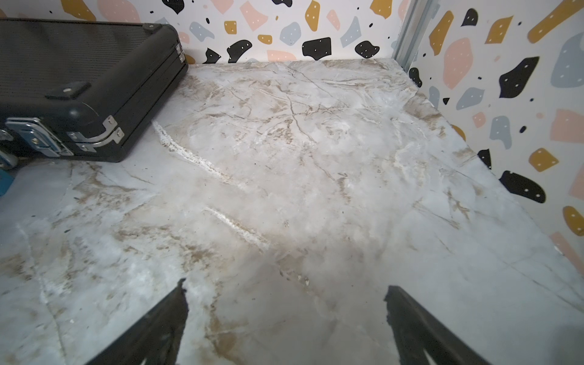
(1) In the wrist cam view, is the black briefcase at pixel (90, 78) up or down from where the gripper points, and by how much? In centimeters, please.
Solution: 8.3 cm up
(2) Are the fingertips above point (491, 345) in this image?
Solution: yes
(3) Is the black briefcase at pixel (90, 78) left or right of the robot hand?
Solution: left
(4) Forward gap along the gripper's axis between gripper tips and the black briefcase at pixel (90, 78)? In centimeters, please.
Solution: 15.7 cm
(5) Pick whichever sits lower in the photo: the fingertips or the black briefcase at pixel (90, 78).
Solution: the fingertips
